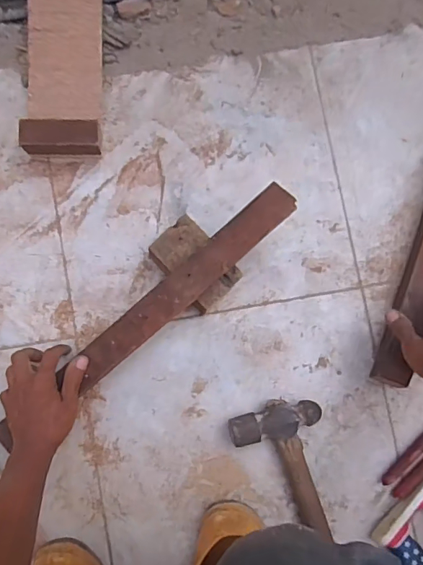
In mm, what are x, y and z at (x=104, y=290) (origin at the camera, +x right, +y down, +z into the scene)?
(-150, 14, 627)

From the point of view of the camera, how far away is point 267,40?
0.728 metres

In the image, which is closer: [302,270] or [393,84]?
[302,270]

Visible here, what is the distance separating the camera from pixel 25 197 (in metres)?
0.645

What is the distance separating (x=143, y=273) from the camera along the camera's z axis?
0.636 m

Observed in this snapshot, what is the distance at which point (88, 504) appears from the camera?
56.3cm

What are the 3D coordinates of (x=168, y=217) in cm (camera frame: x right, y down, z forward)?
(-6.2, -8.6, 65.7)

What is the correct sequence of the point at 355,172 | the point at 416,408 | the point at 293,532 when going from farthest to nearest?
the point at 355,172, the point at 416,408, the point at 293,532

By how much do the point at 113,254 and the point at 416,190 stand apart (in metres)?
0.439

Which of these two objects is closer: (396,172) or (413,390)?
(413,390)

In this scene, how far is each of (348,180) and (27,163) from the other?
45.6 centimetres

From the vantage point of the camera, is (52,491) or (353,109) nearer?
(52,491)

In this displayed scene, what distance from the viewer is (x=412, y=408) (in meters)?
0.629

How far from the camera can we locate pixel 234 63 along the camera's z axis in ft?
2.353

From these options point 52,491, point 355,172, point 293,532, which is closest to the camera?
point 293,532

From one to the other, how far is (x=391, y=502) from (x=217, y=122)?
57.2 cm

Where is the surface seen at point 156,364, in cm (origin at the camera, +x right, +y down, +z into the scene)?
(-7.5, 11.3, 60.6)

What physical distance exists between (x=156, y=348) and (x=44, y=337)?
155 millimetres

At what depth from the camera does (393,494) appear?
0.596 metres

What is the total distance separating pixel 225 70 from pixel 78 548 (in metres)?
0.678

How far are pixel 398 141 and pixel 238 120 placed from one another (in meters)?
0.233

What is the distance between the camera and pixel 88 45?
2.198 ft

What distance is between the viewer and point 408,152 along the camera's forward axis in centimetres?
71.0
